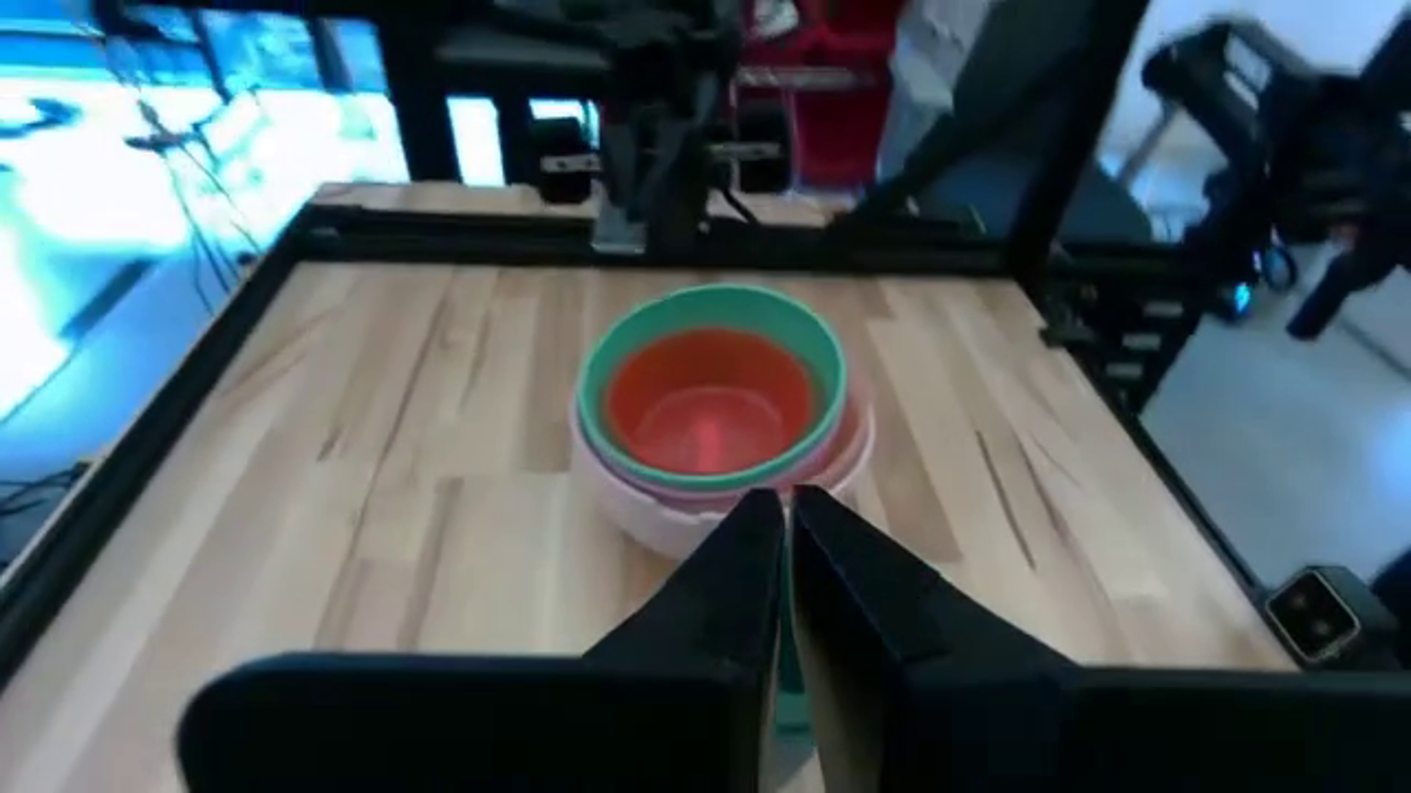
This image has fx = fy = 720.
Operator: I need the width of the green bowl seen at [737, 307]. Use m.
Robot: Best guess: 0.151 m.
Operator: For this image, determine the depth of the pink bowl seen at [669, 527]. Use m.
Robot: The depth is 0.380 m.
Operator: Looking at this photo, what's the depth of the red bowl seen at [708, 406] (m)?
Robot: Approximately 0.469 m.
